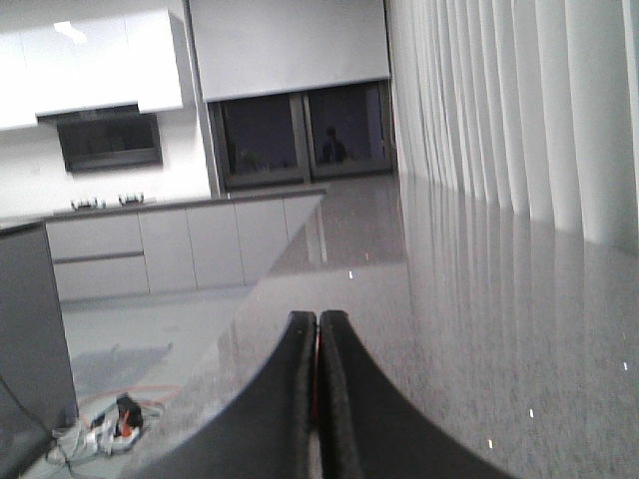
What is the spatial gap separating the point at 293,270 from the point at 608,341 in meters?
0.613

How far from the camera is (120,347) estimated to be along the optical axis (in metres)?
3.223

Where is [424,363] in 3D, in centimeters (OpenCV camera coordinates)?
(11.2, 14.5, 51.4)

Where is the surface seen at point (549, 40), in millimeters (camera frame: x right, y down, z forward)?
(496, -394, 1057)

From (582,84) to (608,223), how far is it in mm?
266

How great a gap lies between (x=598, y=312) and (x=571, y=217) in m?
0.543

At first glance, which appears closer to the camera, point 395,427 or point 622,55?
point 395,427

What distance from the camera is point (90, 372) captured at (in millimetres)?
2864

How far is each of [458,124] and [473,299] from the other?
1.429m

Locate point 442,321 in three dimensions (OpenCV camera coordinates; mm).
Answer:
(160, 124, 629)

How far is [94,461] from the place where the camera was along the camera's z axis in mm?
1946

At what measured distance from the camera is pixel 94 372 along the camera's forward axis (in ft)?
9.370

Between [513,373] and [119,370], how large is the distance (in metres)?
2.804

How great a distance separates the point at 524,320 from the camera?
1.968 ft

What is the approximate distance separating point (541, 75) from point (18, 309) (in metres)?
2.007

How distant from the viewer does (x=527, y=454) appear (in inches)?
13.81

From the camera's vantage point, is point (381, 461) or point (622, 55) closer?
point (381, 461)

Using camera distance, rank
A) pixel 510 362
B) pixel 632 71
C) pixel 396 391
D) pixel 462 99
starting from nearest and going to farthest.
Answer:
pixel 396 391
pixel 510 362
pixel 632 71
pixel 462 99

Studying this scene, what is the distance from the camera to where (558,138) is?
109.0 centimetres

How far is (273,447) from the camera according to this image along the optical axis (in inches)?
2.67

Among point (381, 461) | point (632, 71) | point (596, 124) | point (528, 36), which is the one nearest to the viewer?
point (381, 461)

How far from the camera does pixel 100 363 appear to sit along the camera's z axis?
298.7 centimetres

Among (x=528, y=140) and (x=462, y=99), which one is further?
(x=462, y=99)
